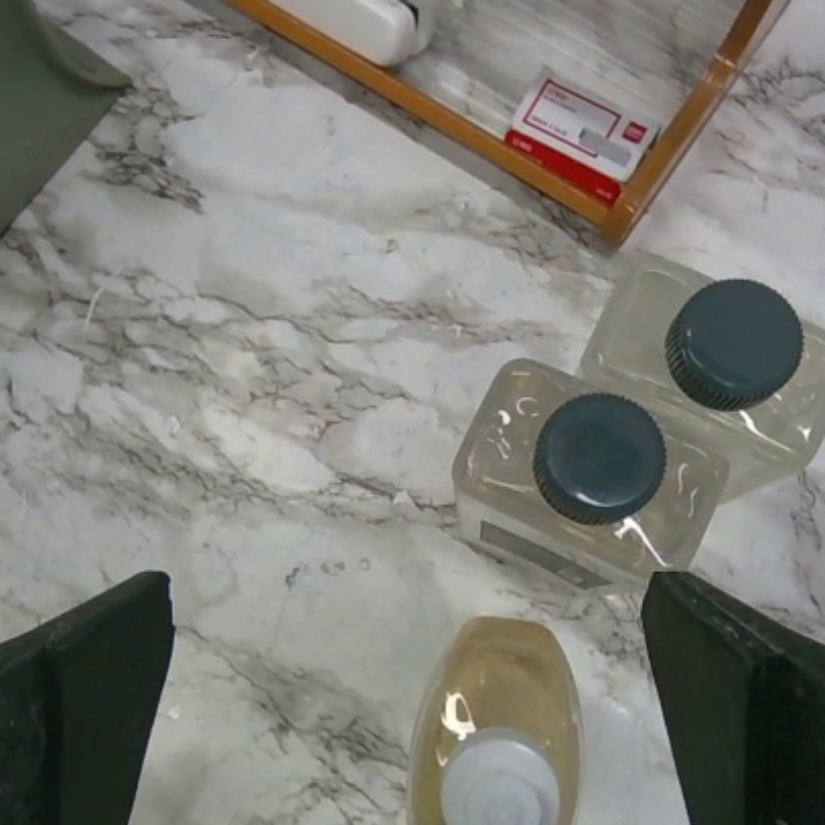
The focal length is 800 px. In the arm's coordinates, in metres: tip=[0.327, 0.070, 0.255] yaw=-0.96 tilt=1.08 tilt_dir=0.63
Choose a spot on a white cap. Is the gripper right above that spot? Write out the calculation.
White cap: at (497, 781)
Going straight down, the gripper lands at: (442, 622)
Error right in the image: about 0.018 m
Error up in the image: about -0.044 m
Image right, in the arm's axes = (cos(yaw), sin(yaw)) = (cos(-0.96), sin(-0.96)) = (0.574, -0.819)
Image up, in the arm's axes = (-sin(yaw), cos(yaw)) = (0.819, 0.574)
Move = error right * image right + error up * image up = 0.018 * (0.574, -0.819) + (-0.044) * (0.819, 0.574) = (-0.026, -0.040) m
Goal = tip + move = (0.327, 0.070) + (-0.026, -0.040) = (0.301, 0.030) m
Length of the move = sqrt((-0.026)^2 + (-0.040)^2) = 0.048 m
Lined up (within 0.02 m)? 0.048 >= 0.02, so no
